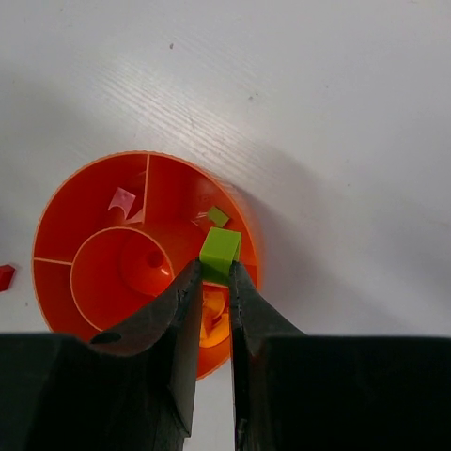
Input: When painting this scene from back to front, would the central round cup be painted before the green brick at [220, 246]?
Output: yes
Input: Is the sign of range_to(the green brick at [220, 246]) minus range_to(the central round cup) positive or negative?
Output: negative
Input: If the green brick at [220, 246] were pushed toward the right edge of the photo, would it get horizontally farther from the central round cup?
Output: yes
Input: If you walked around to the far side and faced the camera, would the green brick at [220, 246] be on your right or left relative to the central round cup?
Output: left
